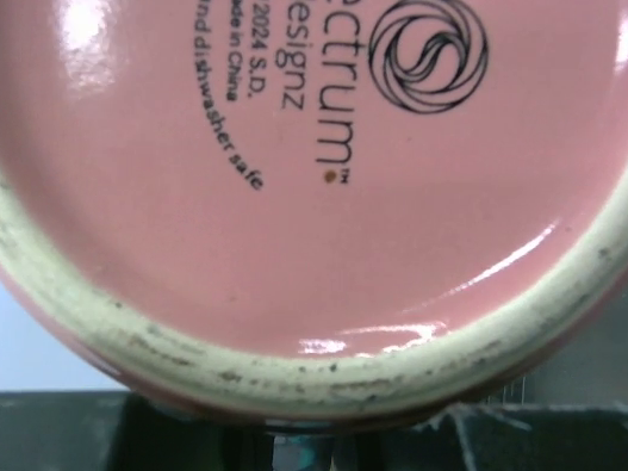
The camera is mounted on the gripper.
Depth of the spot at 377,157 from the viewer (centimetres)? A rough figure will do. ~5 centimetres
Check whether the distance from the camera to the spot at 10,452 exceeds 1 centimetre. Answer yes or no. yes
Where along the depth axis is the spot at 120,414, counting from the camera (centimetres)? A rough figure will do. ~3 centimetres
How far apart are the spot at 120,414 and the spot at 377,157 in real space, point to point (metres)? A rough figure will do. ~0.04 metres
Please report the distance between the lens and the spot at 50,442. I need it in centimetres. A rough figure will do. ~3 centimetres
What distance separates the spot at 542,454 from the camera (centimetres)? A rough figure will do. ~3 centimetres
